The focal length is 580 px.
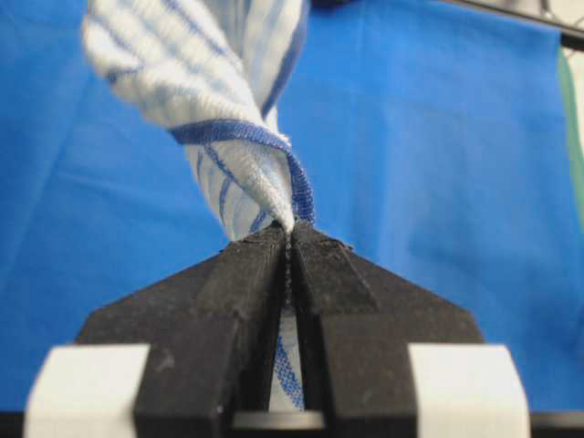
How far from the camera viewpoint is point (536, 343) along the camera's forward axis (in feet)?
1.613

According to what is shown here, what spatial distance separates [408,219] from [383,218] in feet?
0.078

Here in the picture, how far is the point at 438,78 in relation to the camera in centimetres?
64.4

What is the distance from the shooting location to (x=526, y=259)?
536mm

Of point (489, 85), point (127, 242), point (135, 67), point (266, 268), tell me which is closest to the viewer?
point (266, 268)

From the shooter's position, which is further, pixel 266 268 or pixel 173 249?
pixel 173 249

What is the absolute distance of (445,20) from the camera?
691mm

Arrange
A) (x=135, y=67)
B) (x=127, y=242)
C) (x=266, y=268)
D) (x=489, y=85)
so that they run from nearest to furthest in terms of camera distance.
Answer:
1. (x=266, y=268)
2. (x=135, y=67)
3. (x=127, y=242)
4. (x=489, y=85)

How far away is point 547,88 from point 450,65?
0.117 m

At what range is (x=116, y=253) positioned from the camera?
18.51 inches

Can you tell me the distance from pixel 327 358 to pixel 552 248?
52.5 centimetres

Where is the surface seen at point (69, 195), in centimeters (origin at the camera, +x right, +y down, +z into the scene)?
(-17.9, -1.6, 49.0)

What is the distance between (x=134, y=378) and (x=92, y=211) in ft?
1.427

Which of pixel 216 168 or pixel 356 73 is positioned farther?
pixel 356 73

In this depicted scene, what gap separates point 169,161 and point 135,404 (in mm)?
467

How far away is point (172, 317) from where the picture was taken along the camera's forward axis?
0.092m

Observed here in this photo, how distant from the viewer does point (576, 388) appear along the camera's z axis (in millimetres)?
476

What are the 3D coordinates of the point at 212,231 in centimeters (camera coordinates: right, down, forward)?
(-6.0, 1.4, 49.7)

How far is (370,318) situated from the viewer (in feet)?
0.299

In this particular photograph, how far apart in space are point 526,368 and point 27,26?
1.852ft

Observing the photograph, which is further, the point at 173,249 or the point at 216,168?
the point at 173,249

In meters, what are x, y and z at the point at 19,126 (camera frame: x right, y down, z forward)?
(-0.234, -0.079, 0.516)

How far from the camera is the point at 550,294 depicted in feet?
1.706
